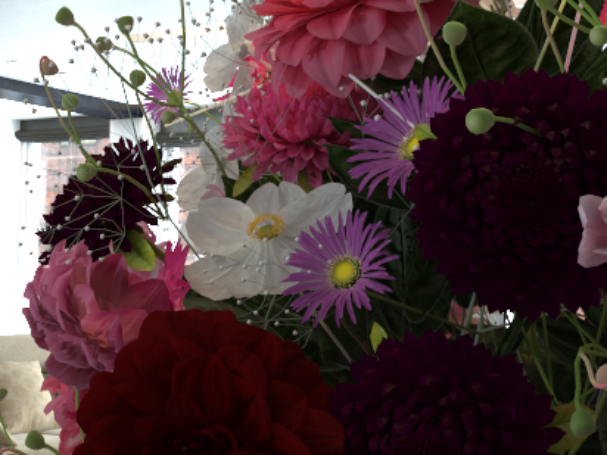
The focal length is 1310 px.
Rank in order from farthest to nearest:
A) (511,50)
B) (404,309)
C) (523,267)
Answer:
(404,309) > (511,50) > (523,267)

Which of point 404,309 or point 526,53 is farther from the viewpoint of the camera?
point 404,309

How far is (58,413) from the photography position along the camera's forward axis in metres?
0.65

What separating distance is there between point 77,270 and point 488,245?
16 cm

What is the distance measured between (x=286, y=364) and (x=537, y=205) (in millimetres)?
96

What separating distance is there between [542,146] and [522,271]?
38 mm

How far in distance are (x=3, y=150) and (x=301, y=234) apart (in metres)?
13.6

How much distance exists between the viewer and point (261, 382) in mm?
403

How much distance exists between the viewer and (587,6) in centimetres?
40

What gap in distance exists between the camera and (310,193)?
20.2 inches

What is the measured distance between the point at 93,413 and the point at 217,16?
8.15m

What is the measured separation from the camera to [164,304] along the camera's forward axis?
0.52m

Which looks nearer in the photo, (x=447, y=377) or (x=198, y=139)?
(x=447, y=377)

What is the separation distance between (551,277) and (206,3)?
7.79 meters

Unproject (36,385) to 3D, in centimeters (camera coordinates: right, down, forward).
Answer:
(-161, 94, 797)

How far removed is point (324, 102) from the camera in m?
0.54

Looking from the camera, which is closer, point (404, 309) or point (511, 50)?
point (511, 50)

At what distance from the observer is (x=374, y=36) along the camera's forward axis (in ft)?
1.54

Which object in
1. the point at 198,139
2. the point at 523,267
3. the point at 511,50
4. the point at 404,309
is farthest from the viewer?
the point at 198,139

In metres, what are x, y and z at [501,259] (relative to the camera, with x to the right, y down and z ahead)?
(0.06, 0.01, 0.39)

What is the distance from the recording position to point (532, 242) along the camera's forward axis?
382 mm

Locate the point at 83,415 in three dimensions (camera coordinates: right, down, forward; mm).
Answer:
(-70, 60, 424)

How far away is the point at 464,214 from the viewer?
39 cm
